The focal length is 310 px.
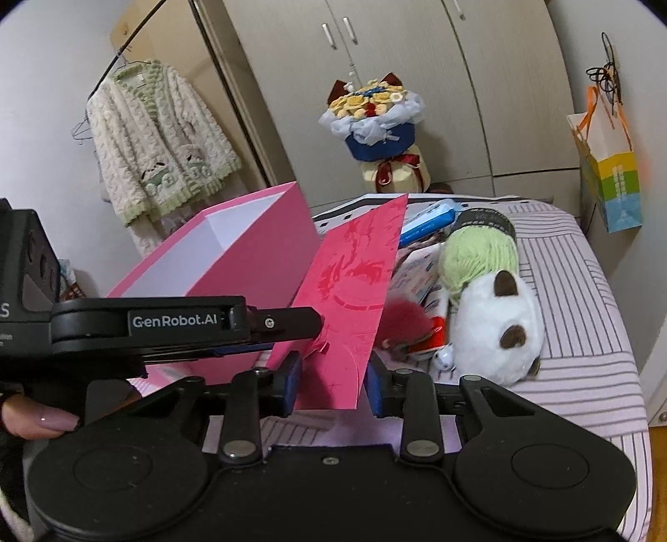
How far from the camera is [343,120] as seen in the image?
27.73 inches

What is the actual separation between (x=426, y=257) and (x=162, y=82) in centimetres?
127.0

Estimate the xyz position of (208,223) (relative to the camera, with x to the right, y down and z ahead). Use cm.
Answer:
(-21.7, -11.8, 51.8)

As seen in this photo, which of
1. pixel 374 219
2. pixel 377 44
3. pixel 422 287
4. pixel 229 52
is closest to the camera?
pixel 374 219

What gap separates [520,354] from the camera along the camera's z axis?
170 millimetres

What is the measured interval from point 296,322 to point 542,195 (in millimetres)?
1104

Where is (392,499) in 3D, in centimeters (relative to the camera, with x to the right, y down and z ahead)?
(1.1, 3.7, 4.5)

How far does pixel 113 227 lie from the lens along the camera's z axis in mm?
1352

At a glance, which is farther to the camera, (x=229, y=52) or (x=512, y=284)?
(x=229, y=52)

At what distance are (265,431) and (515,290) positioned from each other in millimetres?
219

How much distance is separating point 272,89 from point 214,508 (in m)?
1.188

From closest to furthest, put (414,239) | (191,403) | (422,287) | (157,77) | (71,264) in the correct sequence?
(191,403)
(422,287)
(414,239)
(157,77)
(71,264)

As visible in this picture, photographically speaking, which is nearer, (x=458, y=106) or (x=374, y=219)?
(x=374, y=219)

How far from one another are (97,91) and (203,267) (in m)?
0.975

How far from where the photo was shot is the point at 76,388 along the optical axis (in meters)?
0.098

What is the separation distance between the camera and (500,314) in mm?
176

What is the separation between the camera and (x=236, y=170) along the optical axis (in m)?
1.173

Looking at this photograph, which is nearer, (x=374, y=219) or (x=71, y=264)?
(x=374, y=219)

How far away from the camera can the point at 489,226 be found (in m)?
0.254

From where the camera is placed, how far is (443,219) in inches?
12.51

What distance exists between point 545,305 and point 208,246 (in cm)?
51.0

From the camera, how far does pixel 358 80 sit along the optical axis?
845mm

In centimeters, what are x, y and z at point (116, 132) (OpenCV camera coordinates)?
(-76.0, -55.6, 80.6)
